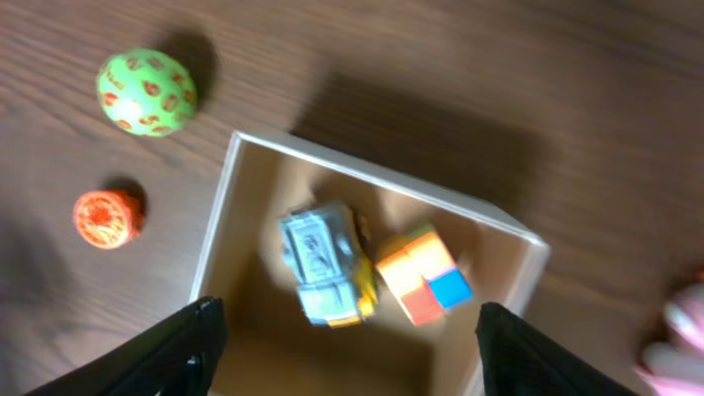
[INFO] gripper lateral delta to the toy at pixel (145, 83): left 0.145 meters
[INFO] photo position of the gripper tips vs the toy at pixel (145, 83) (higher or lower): lower
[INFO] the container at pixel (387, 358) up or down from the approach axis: down
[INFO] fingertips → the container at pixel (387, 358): 0.262 meters
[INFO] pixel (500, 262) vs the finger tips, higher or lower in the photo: higher
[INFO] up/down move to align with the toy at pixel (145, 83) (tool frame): up 0.040 meters
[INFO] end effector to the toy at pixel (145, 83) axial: 0.188 meters
